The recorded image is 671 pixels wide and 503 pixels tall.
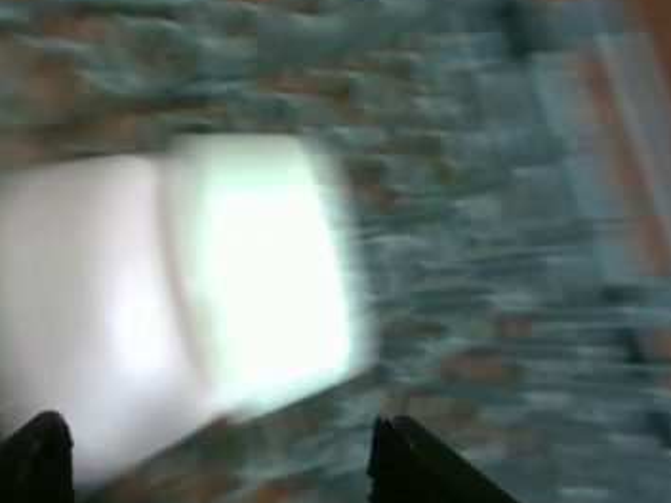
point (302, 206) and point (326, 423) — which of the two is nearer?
point (302, 206)

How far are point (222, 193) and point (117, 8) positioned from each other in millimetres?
153

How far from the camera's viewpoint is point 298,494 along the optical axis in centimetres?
33.5

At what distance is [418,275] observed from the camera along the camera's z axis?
406 mm

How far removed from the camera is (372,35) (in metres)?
0.399

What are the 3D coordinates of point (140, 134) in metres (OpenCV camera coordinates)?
(-0.097, -0.059, 0.296)

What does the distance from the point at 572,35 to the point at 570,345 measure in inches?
9.47

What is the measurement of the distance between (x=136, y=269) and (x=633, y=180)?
46.8 centimetres

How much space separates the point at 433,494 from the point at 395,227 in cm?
33.0

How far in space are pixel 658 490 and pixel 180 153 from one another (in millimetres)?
430

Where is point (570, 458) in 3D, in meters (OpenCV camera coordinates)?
(0.158, 0.141, 0.466)

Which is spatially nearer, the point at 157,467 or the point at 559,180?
the point at 157,467

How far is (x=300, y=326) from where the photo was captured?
21.9 cm

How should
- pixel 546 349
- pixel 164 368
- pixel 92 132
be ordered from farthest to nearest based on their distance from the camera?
pixel 546 349
pixel 92 132
pixel 164 368

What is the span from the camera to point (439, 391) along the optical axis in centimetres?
40.6

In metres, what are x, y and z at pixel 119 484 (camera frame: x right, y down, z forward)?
(-0.100, 0.108, 0.277)

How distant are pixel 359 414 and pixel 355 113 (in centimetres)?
17.9

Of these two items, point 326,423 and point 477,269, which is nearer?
point 326,423

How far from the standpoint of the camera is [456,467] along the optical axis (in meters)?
0.079

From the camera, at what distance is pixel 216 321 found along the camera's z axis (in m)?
0.202

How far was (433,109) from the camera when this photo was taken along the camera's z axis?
16.75 inches

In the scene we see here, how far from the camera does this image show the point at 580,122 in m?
0.510

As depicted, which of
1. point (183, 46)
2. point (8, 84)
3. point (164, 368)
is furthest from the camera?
point (183, 46)
